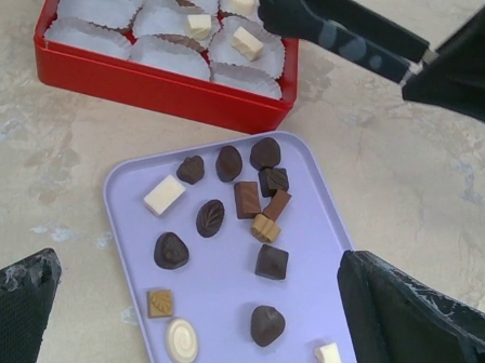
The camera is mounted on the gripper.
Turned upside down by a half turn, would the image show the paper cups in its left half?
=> no
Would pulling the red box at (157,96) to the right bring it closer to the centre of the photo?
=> yes
